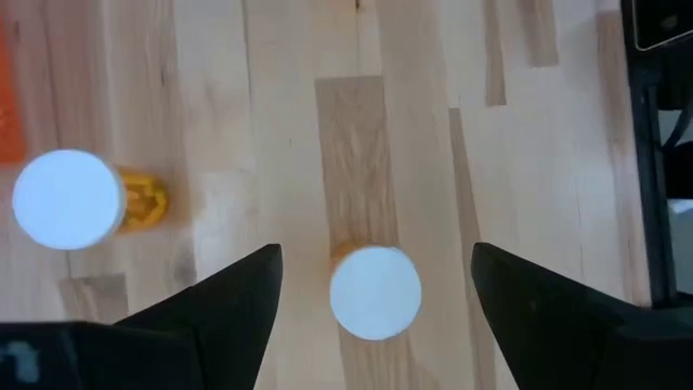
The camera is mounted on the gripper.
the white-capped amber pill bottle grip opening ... 1.8 inches
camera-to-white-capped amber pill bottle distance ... 6.7 inches
